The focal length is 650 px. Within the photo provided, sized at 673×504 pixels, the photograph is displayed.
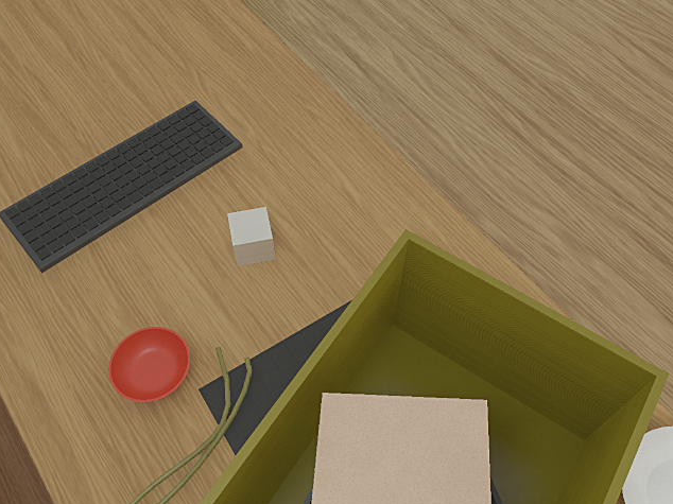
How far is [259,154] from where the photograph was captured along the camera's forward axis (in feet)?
3.49

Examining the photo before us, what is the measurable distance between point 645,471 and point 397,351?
334 millimetres

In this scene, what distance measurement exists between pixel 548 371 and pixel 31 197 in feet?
2.54

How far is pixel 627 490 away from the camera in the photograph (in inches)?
30.45

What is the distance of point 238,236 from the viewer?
91.4cm

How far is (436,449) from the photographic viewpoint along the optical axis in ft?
1.94

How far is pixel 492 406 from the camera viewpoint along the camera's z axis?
33.14 inches

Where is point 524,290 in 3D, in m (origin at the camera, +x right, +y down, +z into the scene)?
(0.270, 0.055, 0.936)

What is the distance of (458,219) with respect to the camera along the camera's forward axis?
100.1 centimetres

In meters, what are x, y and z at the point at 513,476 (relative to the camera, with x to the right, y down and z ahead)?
(0.214, 0.272, 0.796)

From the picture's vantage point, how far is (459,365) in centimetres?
87.1

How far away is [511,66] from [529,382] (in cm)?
196.9

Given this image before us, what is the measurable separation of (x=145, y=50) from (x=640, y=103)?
6.308 feet

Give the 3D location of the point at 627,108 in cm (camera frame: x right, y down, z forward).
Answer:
(107.8, -53.0, 238.9)

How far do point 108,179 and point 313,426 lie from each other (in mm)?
510

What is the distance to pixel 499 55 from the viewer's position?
8.309 ft

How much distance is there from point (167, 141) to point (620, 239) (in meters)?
1.57

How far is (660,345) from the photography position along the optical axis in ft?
6.20
